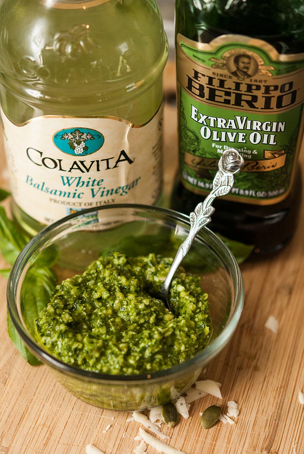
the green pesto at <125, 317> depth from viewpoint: 35.7 cm
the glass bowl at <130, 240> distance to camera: 40.9 cm
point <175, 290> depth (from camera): 37.5 cm
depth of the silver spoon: 37.5 cm
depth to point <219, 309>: 38.0 cm
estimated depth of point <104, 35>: 36.0 cm
